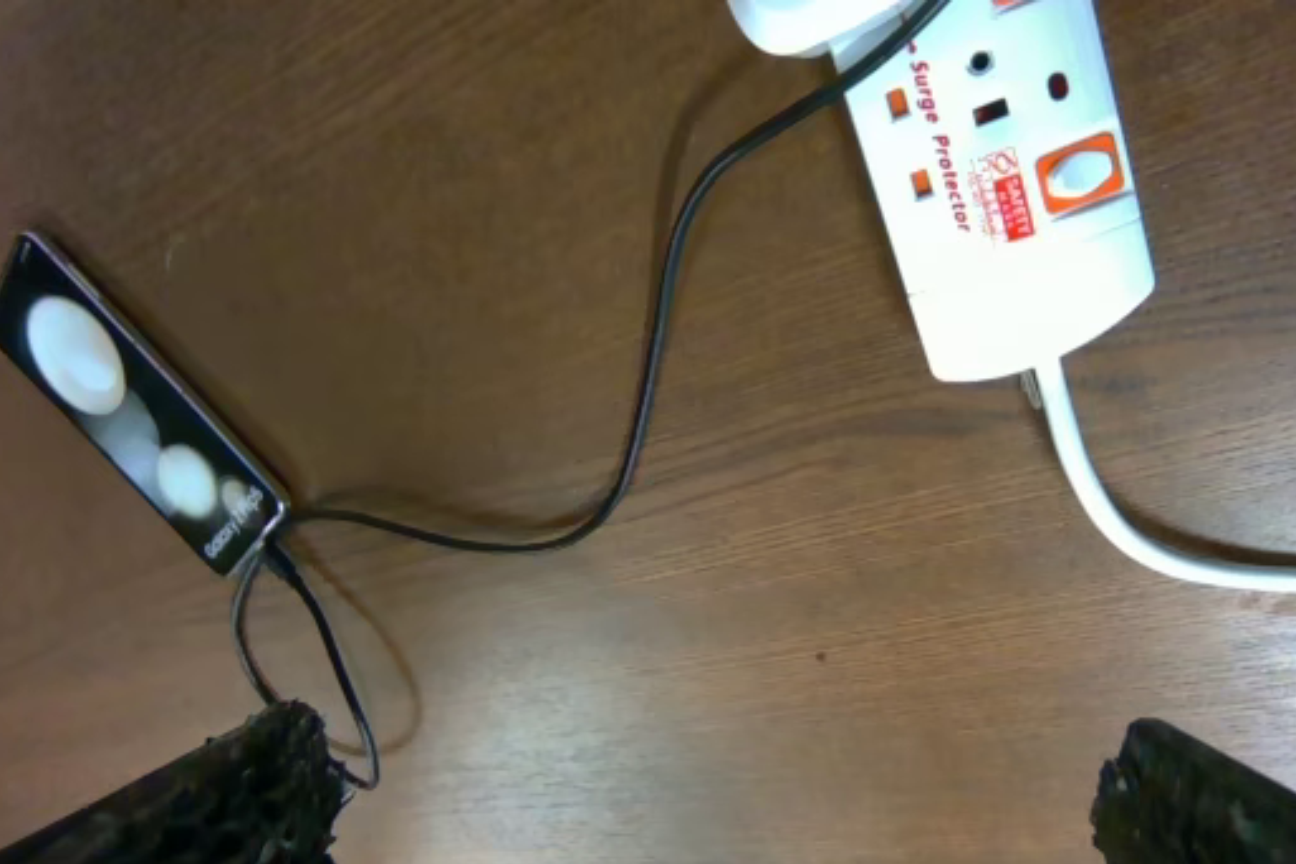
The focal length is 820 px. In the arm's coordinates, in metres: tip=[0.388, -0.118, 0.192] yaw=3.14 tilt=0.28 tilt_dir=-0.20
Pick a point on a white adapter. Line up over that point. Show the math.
White adapter: pixel (984, 112)
Going straight down, the gripper lands at: (893, 346)
Offset right in the picture ≈ 0.021 m
Offset up in the picture ≈ 0.072 m
Picture right, in the arm's axes = (cos(yaw), sin(yaw)) = (cos(3.14), sin(3.14)) = (-1.000, 0.002)
Picture up, in the arm's axes = (-sin(yaw), cos(yaw)) = (-0.002, -1.000)
Move = offset right · picture right + offset up · picture up = 0.021 · (-1.000, 0.002) + 0.072 · (-0.002, -1.000) = (-0.021, -0.072) m
Goal = tip + move = (0.388, -0.118) + (-0.021, -0.072) = (0.367, -0.190) m
Length of the move = √((-0.021)² + (-0.072)²) = 0.075 m
Lined up before the move (within 0.02 m)? 0.075 ≥ 0.02, so no
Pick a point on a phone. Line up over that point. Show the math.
Phone: pixel (54, 324)
Going straight down, the gripper lands at: (893, 346)
Offset right in the picture ≈ -0.378 m
Offset up in the picture ≈ -0.015 m (measured in the arm's xy plane; from this camera angle, the point appears above the landing spot)
Picture right, in the arm's axes = (cos(yaw), sin(yaw)) = (cos(3.14), sin(3.14)) = (-1.000, 0.002)
Picture up, in the arm's axes = (-sin(yaw), cos(yaw)) = (-0.002, -1.000)
Move = offset right · picture right + offset up · picture up = -0.378 · (-1.000, 0.002) + (-0.015) · (-0.002, -1.000) = (0.378, 0.014) m
Goal = tip + move = (0.388, -0.118) + (0.378, 0.014) = (0.766, -0.104) m
Length of the move = √(0.378² + 0.014²) = 0.378 m
Lined up before the move (within 0.02 m)? 0.378 ≥ 0.02, so no
